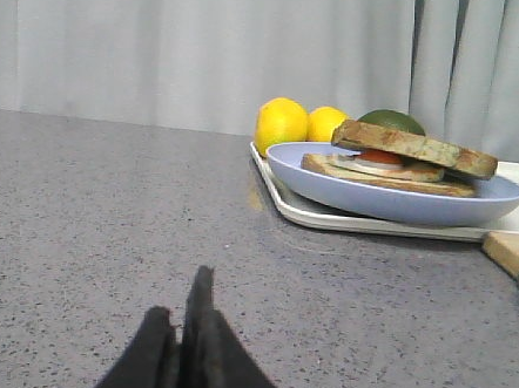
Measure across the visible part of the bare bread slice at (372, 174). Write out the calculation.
Actual span ≈ 15.6 cm
Edges: (302, 161), (474, 194)
Span in pixels = √((474 − 302)² + (194 − 161)²) = 175 px
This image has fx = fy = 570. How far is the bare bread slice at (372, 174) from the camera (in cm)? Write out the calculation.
Depth = focal length × actual span ÷ span in pixels = 570 × 15.6 ÷ 175 = 50.8 cm
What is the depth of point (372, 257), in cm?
42.8
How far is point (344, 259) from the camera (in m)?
0.42
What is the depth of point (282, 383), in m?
0.27
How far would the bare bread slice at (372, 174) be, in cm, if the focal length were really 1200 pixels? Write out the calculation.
Depth = focal length × actual span ÷ span in pixels = 1200 × 15.6 ÷ 175 = 107.0 cm
